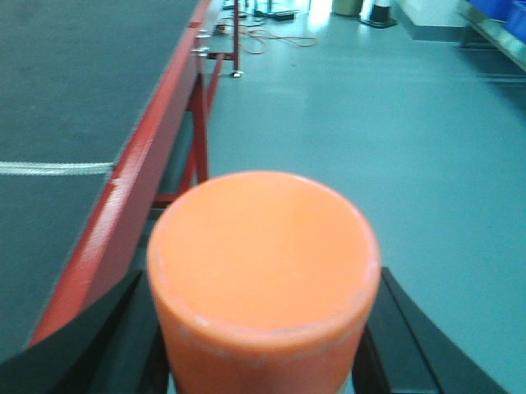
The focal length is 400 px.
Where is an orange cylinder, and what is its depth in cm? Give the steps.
Position in the image: (263, 263)
Endpoints: (149, 282), (379, 282)
Size in pixels = 379 - 149 = 230 px
Actual size ≈ 4.6 cm
Distance = focal length * actual size / size in pixels = 400 * 4.6 / 230 = 8.0 cm
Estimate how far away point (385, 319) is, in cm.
9.1
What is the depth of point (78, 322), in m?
0.092
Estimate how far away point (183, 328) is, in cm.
7.8
